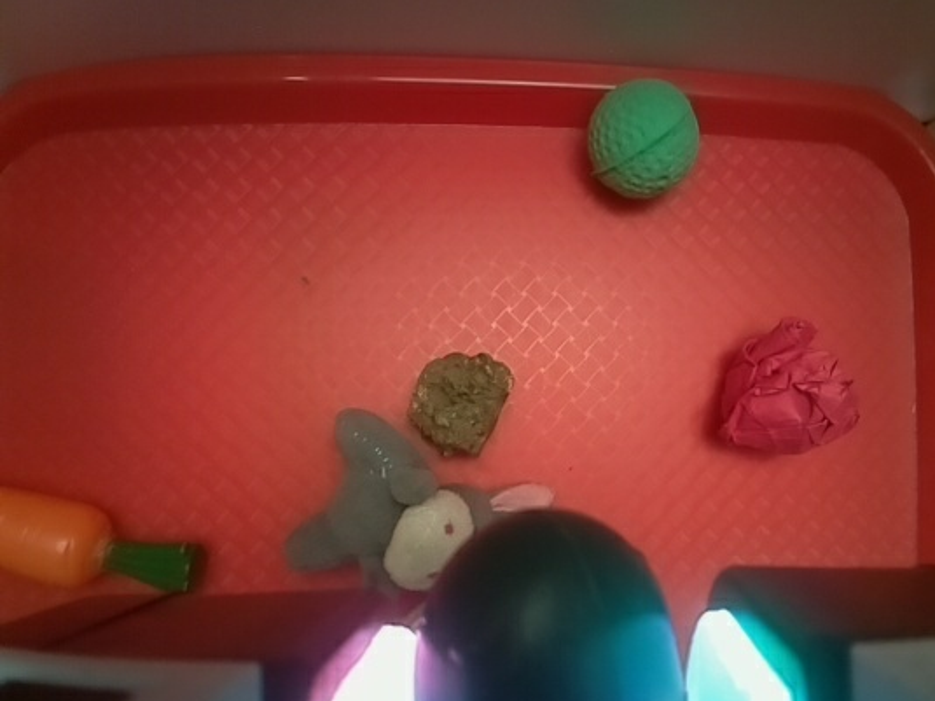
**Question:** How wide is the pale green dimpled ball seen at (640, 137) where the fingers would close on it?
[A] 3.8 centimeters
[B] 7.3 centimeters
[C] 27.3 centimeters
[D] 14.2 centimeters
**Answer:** [A]

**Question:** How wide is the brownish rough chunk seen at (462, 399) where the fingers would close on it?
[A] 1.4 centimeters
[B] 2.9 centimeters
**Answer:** [B]

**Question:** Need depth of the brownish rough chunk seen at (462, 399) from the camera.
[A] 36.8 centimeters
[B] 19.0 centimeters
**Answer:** [B]

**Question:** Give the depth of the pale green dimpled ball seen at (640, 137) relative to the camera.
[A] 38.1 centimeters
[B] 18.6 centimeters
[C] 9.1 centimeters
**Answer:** [B]

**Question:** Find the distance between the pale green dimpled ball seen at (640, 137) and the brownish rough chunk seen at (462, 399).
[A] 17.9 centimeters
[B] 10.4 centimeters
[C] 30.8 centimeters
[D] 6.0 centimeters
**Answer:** [B]

